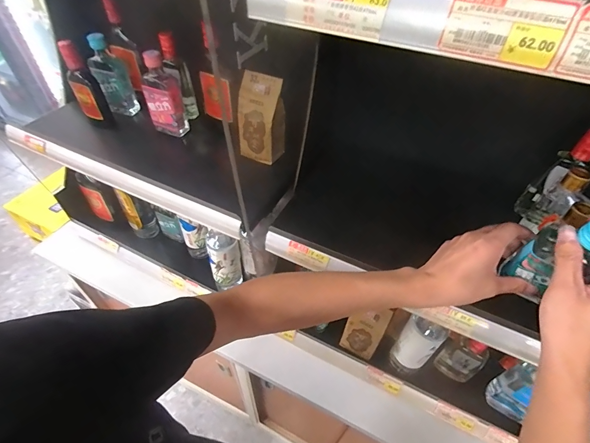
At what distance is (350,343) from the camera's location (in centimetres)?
65.2

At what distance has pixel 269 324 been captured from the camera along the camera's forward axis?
15.33 inches

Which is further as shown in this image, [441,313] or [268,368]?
[268,368]

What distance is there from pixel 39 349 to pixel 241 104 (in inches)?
17.21

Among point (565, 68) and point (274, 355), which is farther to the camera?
point (274, 355)

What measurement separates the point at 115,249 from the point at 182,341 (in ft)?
1.94

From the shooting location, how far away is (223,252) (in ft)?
2.10

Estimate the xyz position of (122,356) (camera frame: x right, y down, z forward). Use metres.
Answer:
(-0.139, 0.109, 0.266)

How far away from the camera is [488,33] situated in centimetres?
21.3

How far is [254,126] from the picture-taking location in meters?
0.55

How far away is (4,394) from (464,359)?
0.64 meters

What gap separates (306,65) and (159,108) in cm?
28.4

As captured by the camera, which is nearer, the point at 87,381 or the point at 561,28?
the point at 561,28

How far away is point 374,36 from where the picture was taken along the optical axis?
0.785ft

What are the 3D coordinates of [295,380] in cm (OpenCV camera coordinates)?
(0.1, 33.6, 69.3)

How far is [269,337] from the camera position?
69.1cm

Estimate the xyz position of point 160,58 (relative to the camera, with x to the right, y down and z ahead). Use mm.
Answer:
(-230, -278, 562)

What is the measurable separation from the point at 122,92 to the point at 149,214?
0.31 metres

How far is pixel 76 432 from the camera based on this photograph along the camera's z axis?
224 millimetres

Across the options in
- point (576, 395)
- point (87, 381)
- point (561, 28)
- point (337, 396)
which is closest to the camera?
point (561, 28)

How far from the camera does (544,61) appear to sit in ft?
0.68

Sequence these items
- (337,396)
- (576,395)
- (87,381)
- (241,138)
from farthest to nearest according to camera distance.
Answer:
(337,396) > (241,138) > (576,395) > (87,381)

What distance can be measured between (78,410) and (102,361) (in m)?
0.03
